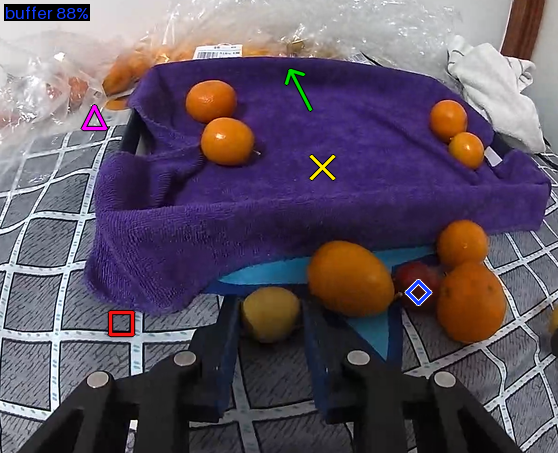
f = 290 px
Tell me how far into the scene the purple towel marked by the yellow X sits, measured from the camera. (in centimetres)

19.3

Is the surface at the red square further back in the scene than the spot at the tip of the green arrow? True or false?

false

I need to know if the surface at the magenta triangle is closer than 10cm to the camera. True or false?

false

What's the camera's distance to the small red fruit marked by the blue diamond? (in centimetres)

12.5

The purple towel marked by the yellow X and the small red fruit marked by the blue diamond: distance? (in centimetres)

10.5

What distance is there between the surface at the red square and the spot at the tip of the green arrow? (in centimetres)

26.4

